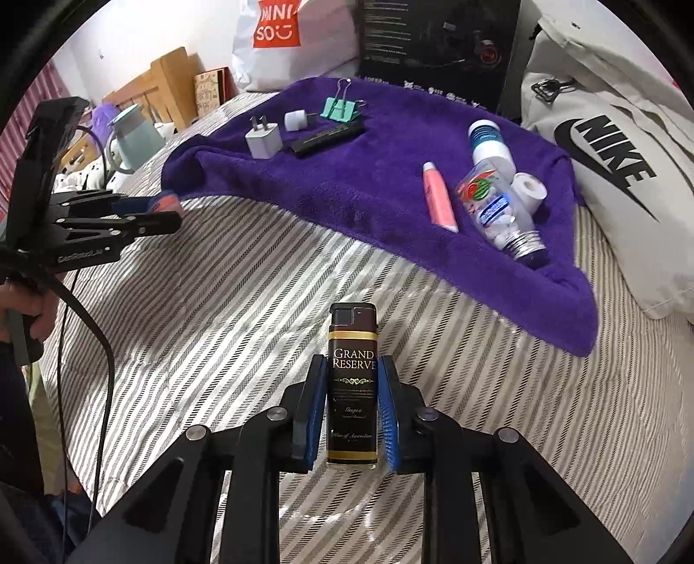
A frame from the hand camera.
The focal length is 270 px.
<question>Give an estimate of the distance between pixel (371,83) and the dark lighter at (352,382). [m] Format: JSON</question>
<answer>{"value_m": 0.327}</answer>
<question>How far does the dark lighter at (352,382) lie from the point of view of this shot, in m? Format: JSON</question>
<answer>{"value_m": 0.113}</answer>
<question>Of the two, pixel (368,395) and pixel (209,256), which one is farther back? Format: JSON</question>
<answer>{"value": "pixel (209,256)"}</answer>
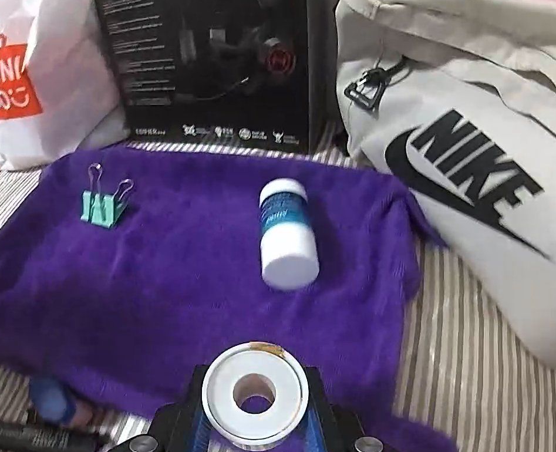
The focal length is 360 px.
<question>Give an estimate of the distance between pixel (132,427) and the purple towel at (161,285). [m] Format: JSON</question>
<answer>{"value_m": 0.101}</answer>
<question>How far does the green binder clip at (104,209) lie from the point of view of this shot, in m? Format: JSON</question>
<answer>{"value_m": 0.288}</answer>
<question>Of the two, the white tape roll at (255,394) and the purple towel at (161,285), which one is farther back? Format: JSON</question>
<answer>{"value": "purple towel"}</answer>
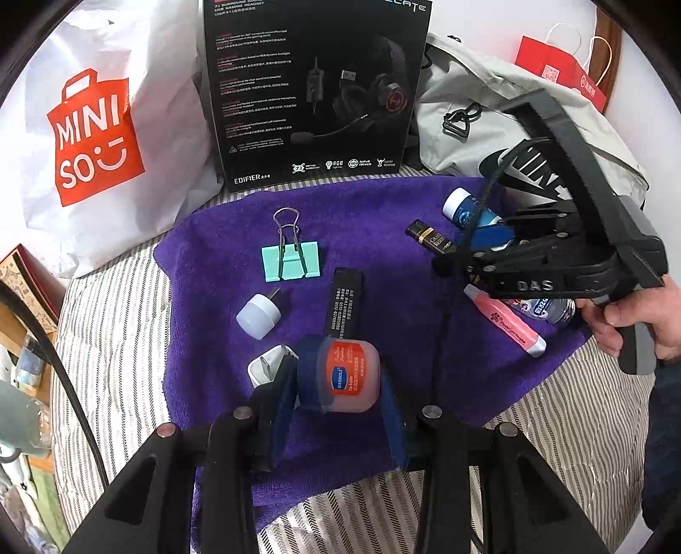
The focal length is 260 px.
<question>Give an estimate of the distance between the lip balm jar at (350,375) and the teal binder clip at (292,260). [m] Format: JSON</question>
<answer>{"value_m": 0.109}</answer>
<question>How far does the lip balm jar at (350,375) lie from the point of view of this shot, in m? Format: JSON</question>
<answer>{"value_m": 0.104}</answer>
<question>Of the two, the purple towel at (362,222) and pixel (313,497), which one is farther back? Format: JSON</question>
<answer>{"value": "purple towel at (362,222)"}</answer>
